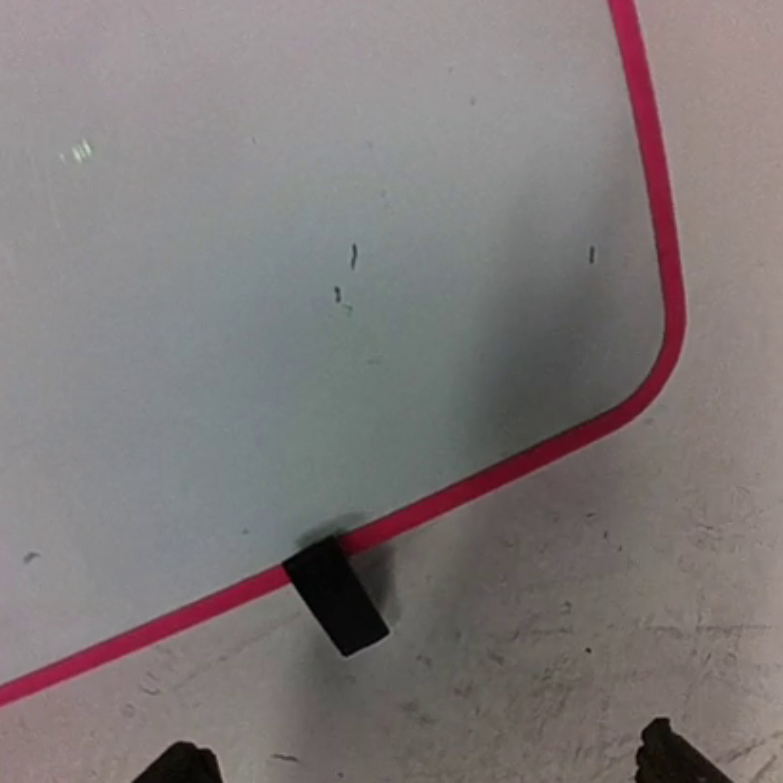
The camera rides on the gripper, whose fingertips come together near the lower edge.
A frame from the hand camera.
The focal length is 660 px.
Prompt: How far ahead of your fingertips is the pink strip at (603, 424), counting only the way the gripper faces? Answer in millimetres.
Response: 104

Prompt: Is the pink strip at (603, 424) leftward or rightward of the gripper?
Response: right

